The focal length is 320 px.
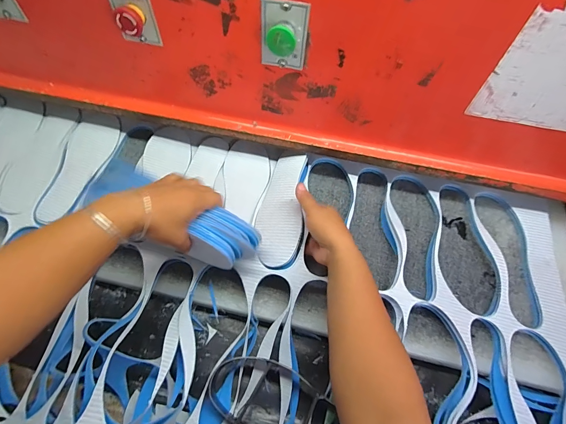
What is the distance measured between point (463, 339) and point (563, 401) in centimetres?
16.6

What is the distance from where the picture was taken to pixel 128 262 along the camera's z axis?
0.519 m

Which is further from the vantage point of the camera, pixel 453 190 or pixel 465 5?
pixel 453 190

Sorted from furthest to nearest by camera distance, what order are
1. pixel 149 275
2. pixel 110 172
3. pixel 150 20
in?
1. pixel 110 172
2. pixel 149 275
3. pixel 150 20

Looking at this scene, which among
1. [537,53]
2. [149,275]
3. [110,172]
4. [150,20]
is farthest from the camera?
[110,172]

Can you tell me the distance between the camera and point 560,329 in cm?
50.2

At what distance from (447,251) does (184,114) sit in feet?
1.742

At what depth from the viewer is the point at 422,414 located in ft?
1.037

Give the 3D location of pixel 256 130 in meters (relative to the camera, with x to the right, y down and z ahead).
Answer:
(-0.048, -0.145, 0.565)

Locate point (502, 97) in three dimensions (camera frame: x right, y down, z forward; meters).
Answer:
(0.299, -0.156, 0.434)

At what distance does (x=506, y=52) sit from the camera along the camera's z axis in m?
0.383

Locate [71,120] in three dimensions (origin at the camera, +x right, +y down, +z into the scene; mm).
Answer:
(-426, -185, 638)

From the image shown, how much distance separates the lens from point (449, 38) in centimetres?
38.5

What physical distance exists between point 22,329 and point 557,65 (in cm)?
64.1

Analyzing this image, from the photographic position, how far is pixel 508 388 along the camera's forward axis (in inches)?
17.21

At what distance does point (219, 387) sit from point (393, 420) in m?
0.252

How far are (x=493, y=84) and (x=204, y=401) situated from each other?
573 millimetres

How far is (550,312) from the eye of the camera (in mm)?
525

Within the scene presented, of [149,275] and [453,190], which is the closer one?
[149,275]

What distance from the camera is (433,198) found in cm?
59.3

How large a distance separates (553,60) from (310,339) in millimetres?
493

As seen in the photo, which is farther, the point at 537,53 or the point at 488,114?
the point at 488,114

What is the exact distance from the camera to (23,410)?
1.265ft
